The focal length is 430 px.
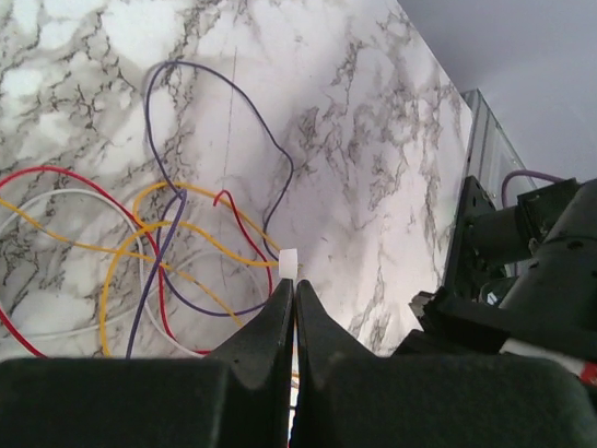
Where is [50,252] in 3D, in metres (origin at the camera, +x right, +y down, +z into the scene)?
(-0.116, 0.014, 0.199)

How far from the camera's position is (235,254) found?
0.887 feet

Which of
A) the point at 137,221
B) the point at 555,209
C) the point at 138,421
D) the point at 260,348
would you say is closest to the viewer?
the point at 138,421

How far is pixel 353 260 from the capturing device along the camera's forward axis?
13.76 inches

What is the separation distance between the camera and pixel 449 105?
0.588m

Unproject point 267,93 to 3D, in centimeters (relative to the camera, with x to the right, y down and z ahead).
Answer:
(-2.4, -10.2, 33.6)

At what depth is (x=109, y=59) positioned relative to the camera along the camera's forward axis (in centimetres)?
25.1

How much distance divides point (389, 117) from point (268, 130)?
0.188 metres

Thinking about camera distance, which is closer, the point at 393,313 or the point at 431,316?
the point at 431,316

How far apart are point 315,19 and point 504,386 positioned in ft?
1.441

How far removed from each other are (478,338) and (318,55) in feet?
1.012

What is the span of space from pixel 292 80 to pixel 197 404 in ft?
1.174

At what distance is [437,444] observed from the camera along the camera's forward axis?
30 mm

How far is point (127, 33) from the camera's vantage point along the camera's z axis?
0.865 ft

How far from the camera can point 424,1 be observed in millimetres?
638

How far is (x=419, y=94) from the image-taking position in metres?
0.531

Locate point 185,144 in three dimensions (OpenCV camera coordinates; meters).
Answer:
(-0.071, -0.049, 0.269)

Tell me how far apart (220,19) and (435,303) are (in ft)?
0.857

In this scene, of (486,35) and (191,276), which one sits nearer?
(191,276)

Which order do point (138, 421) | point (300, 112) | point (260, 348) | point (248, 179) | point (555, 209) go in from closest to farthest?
point (138, 421), point (260, 348), point (248, 179), point (300, 112), point (555, 209)

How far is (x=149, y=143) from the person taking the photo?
252mm

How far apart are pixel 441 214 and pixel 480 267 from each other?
0.251 feet
